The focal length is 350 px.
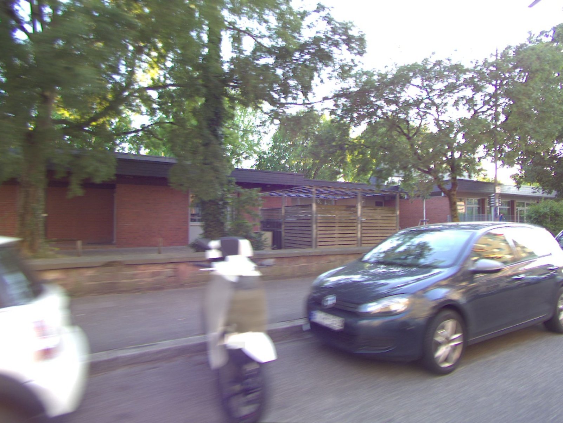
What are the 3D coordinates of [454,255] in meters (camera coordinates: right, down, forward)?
(1.95, 0.48, 3.97)

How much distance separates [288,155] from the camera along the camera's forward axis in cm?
4174

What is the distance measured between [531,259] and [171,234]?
1520 centimetres

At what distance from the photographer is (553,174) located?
20054 millimetres

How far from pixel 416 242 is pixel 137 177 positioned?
46.9 ft

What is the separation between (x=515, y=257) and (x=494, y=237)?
0.34 m

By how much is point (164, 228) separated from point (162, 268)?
10929 millimetres

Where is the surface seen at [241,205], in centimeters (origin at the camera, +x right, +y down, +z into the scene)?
(-132, -19, 1135)

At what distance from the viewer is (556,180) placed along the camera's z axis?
21.1 meters

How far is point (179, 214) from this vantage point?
17.2 m

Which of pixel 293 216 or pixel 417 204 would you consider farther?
pixel 417 204

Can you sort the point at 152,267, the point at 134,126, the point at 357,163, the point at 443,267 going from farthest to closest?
the point at 357,163
the point at 134,126
the point at 152,267
the point at 443,267

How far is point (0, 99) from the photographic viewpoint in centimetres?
557

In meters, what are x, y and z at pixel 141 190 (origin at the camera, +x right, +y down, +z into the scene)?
(-6.66, -0.95, 16.26)

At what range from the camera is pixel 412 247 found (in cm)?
471

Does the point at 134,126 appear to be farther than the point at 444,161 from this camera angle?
Yes

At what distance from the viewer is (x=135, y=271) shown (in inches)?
244

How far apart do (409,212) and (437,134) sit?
1697 cm

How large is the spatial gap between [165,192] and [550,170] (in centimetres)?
2075

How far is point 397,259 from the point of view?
427cm

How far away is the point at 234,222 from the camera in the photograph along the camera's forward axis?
11846 mm

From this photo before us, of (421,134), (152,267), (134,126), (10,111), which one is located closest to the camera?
(152,267)

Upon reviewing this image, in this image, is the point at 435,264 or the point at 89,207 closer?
the point at 435,264
